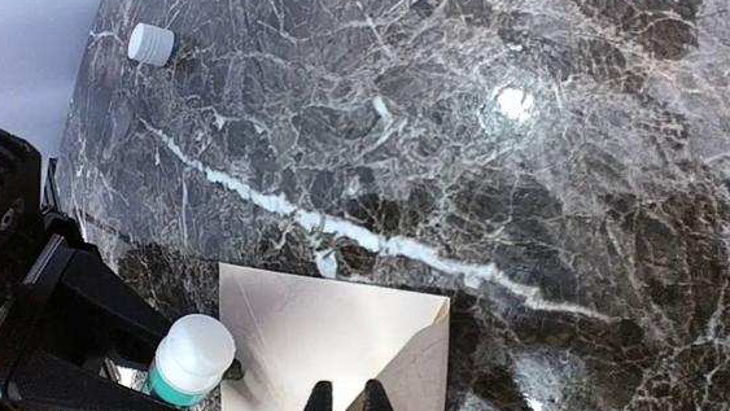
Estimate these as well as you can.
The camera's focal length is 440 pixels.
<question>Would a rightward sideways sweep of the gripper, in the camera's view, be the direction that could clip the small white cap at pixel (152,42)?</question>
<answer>No.</answer>
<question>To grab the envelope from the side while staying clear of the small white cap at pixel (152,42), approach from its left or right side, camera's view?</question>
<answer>Right.</answer>
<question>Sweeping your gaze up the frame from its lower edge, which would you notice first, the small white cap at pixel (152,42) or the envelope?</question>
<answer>The envelope.</answer>
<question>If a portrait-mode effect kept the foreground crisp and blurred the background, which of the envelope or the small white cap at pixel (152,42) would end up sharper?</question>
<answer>The envelope.</answer>
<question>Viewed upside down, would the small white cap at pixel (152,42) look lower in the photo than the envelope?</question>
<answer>Yes.</answer>
